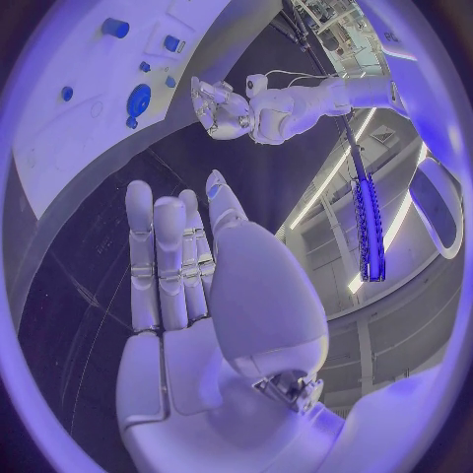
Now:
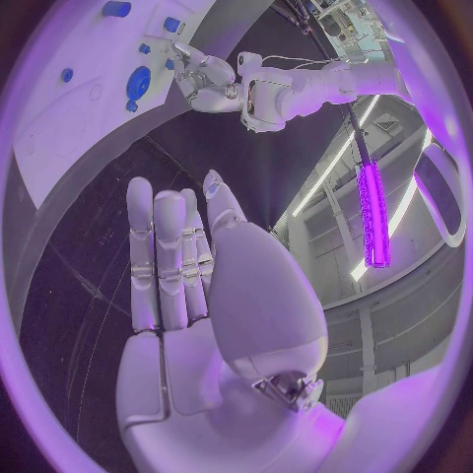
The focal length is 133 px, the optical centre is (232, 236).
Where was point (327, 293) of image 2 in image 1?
[325, 305]
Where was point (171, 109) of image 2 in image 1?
[172, 125]
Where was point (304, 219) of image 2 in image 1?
[302, 232]
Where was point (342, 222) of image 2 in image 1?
[339, 234]
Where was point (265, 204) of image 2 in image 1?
[263, 218]
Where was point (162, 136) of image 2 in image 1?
[162, 148]
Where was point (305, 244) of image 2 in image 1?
[303, 257]
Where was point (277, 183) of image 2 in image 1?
[274, 197]
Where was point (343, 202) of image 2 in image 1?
[340, 215]
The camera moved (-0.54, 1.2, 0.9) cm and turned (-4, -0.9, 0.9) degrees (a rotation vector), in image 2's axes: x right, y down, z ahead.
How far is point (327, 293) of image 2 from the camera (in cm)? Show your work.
In image 1: (325, 305)
Lens distortion: too large to triangulate
Depth ≈ 206.4 cm
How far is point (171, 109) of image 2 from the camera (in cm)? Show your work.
In image 1: (172, 125)
Lens distortion: too large to triangulate
Depth ≈ 39.0 cm
